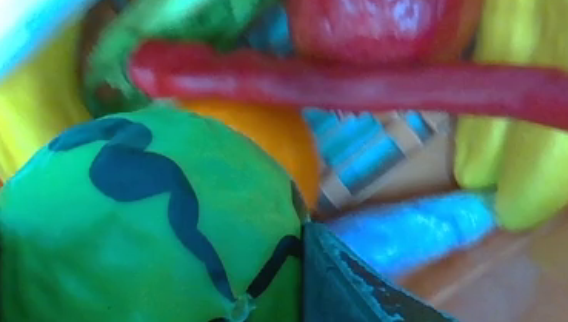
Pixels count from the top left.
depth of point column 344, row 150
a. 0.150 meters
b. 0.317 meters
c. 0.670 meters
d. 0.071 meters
b
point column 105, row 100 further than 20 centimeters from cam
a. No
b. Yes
b
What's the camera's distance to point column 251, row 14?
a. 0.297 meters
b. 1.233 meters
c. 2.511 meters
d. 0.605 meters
a
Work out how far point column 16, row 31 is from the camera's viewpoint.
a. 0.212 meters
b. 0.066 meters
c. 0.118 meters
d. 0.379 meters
a
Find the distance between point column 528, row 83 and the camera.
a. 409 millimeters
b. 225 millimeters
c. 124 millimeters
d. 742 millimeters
b
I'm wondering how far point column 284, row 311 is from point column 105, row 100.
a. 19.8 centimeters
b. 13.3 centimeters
a
